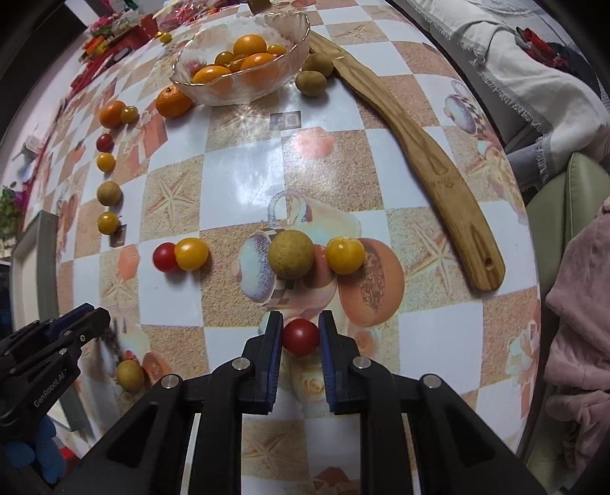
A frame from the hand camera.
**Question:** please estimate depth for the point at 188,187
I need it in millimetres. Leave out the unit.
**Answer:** 160

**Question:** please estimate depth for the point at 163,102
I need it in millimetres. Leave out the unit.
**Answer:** 151

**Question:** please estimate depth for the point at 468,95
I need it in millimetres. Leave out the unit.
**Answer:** 133

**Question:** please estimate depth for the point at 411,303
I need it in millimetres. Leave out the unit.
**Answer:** 129

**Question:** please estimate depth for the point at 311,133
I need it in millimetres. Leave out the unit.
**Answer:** 154

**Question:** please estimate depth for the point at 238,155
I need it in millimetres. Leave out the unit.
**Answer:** 158

